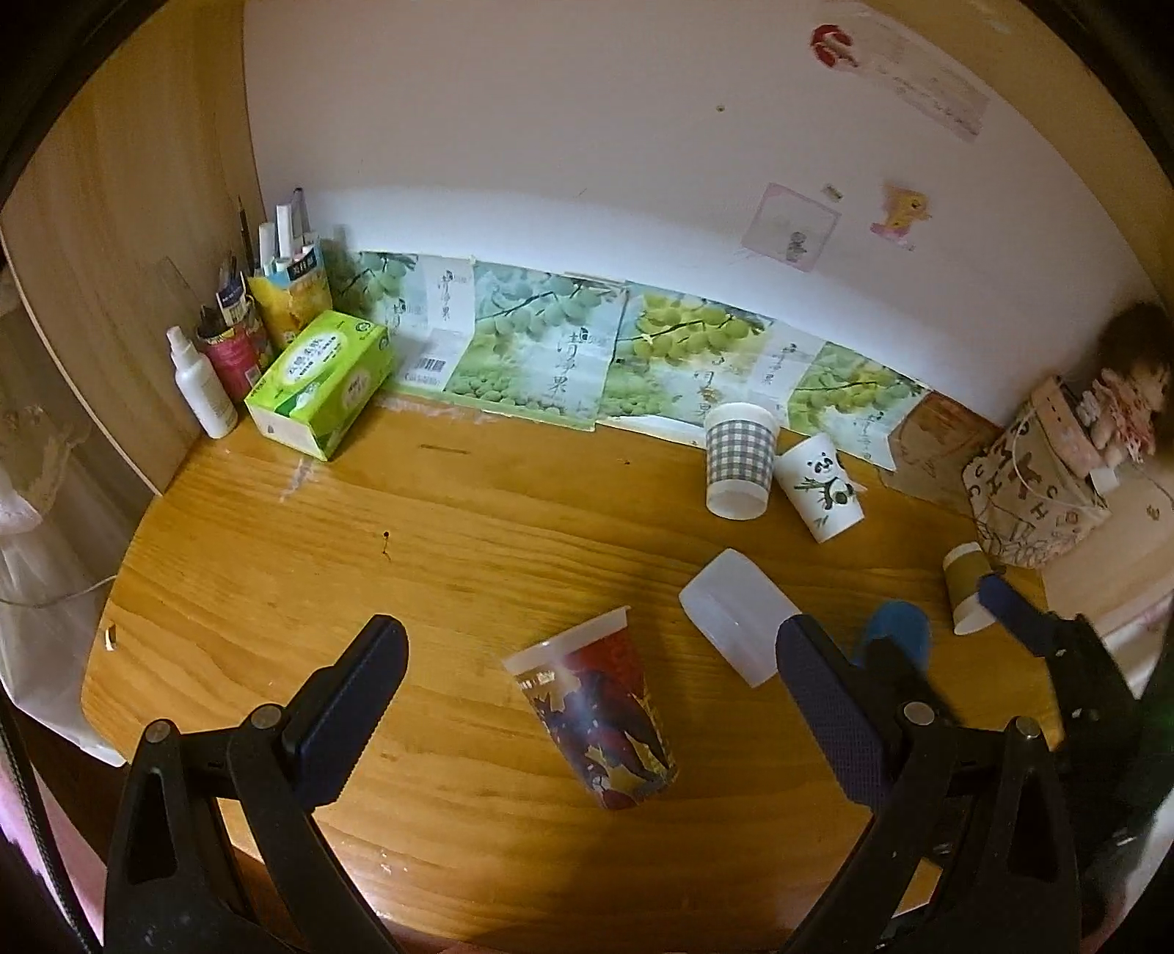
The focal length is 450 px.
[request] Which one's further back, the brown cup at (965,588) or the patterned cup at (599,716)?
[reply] brown cup
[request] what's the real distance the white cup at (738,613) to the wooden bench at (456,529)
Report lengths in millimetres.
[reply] 219
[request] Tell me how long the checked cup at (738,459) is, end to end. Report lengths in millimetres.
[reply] 101
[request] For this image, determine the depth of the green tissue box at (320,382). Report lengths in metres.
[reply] 0.322
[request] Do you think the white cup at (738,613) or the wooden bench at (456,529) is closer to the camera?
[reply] white cup
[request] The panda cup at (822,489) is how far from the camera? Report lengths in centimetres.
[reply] 35.1
